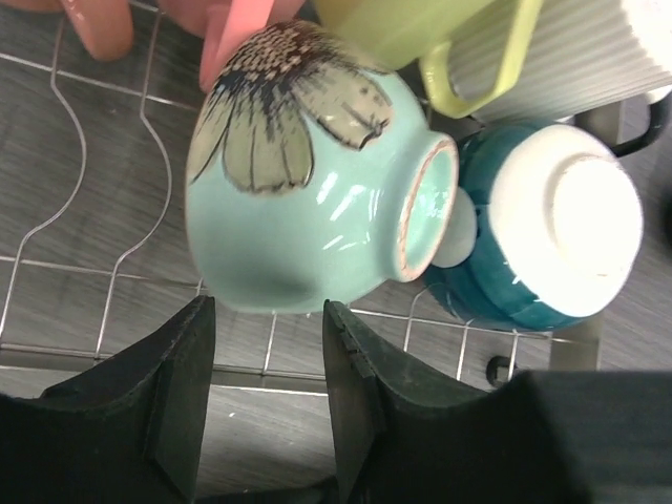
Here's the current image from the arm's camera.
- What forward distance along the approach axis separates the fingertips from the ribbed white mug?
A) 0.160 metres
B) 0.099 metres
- B)
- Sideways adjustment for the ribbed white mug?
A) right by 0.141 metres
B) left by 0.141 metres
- A)
